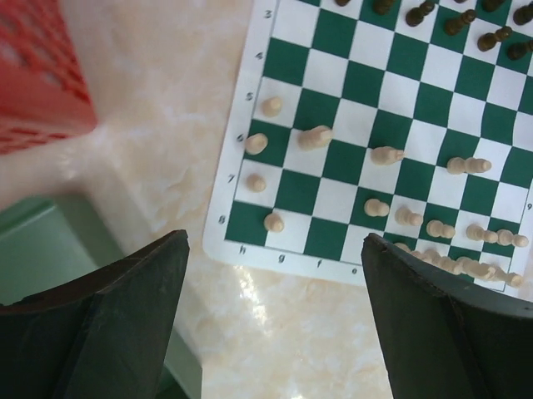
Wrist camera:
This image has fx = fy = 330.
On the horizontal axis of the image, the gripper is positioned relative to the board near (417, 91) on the left.
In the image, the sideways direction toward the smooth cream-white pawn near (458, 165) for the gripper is right.
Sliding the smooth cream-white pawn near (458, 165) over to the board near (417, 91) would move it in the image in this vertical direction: up.
